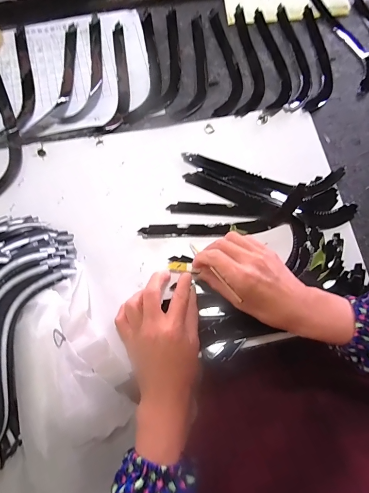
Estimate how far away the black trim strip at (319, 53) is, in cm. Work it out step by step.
Endpoints: (310, 7), (310, 113)
Real size ≈ 16.9 cm
Apparent size = 113 - 7 = 106 px
Focal length ≈ 290 px
Depth = focal length · real size / apparent size = 290 · 16.9 / 106 = 46.2 cm
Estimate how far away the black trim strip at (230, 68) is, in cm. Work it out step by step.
Endpoints: (218, 11), (221, 116)
Real size ≈ 16.3 cm
Apparent size = √((221 - 218)² + (116 - 11)²) = 105 px
Depth = focal length · real size / apparent size = 290 · 16.3 / 105 = 45.0 cm
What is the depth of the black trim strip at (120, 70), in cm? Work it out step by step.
Endpoints: (120, 22), (110, 132)
Real size ≈ 16.9 cm
Apparent size = √((120 - 110)² + (132 - 22)²) = 110 px
Depth = focal length · real size / apparent size = 290 · 16.9 / 110 = 44.6 cm
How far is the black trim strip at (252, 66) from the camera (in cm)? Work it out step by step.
Endpoints: (241, 7), (241, 116)
Real size ≈ 17.2 cm
Apparent size = 116 - 7 = 109 px
Depth = focal length · real size / apparent size = 290 · 17.2 / 109 = 45.8 cm
